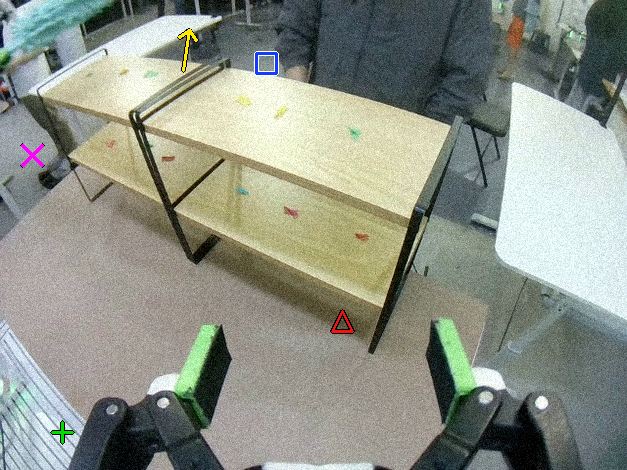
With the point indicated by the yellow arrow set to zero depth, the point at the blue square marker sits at 128.5 cm.
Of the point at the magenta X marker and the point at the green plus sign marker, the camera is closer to the point at the green plus sign marker.
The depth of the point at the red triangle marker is 64.2 cm.
